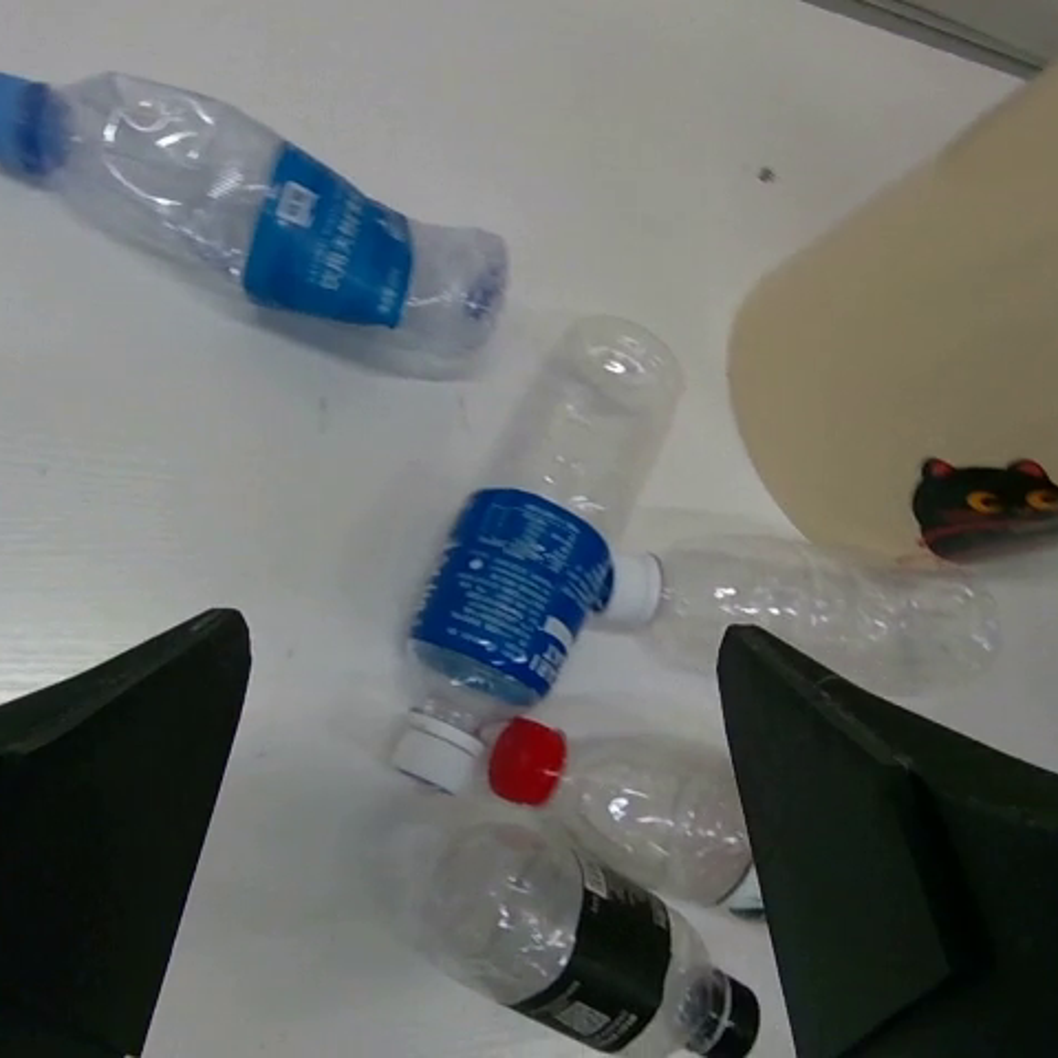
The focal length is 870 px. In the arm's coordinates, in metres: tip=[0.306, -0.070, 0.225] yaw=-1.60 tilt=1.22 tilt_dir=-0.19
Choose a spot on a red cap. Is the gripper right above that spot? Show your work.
Red cap: at (530, 750)
Going straight down, the gripper lands at: (277, 727)
Offset right in the picture ≈ 0.089 m
Offset up in the picture ≈ -0.007 m
Picture right, in the arm's axes = (cos(yaw), sin(yaw)) = (cos(-1.60), sin(-1.60)) = (-0.029, -1.000)
Picture up, in the arm's axes = (-sin(yaw), cos(yaw)) = (1.000, -0.029)
Move = offset right * picture right + offset up * picture up = 0.089 * (-0.029, -1.000) + (-0.007) * (1.000, -0.029) = (-0.010, -0.089) m
Target = tip + move = (0.306, -0.070) + (-0.010, -0.089) = (0.296, -0.159) m
Distance to move = sqrt((-0.010)^2 + (-0.089)^2) = 0.090 m
Lined up (within 0.02 m)? 0.090 >= 0.02, so no
